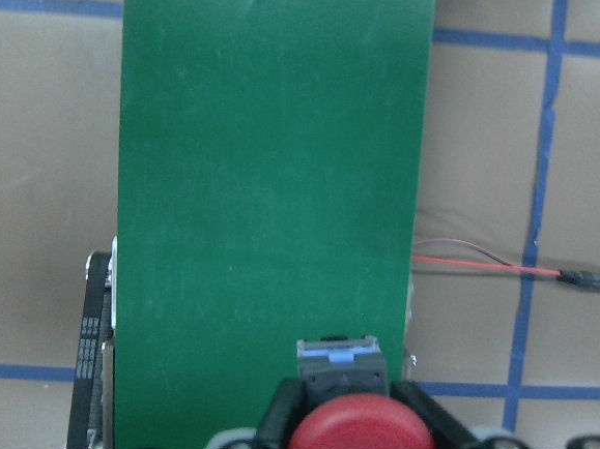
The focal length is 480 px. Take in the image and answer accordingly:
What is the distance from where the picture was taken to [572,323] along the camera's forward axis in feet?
1.063

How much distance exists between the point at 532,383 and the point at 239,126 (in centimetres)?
26.4

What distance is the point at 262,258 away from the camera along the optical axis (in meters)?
0.244

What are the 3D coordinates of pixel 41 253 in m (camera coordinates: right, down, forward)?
(-0.166, 0.019, 0.315)

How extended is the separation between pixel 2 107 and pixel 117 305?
0.522 feet

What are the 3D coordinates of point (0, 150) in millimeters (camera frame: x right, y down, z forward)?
(-188, -47, 308)

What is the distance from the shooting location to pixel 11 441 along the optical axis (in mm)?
328

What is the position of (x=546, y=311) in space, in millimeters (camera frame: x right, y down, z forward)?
(168, 60, 323)

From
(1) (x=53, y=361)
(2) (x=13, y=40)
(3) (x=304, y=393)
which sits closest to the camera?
(3) (x=304, y=393)

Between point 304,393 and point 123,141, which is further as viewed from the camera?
point 123,141

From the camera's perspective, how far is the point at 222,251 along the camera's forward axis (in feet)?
0.798

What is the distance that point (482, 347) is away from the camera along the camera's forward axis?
32.5 cm

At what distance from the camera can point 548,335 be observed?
1.066 ft

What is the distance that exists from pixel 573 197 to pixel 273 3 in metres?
0.229

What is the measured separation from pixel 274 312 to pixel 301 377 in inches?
3.76

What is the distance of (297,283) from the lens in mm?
245

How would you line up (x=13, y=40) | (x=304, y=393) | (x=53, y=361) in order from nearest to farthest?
(x=304, y=393)
(x=13, y=40)
(x=53, y=361)

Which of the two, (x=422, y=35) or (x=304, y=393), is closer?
(x=304, y=393)

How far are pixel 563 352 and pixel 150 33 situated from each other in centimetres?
32.3

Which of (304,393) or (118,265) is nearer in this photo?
(304,393)

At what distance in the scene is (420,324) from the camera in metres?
0.323

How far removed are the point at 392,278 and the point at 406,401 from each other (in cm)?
10.6

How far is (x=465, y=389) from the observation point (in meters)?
0.328
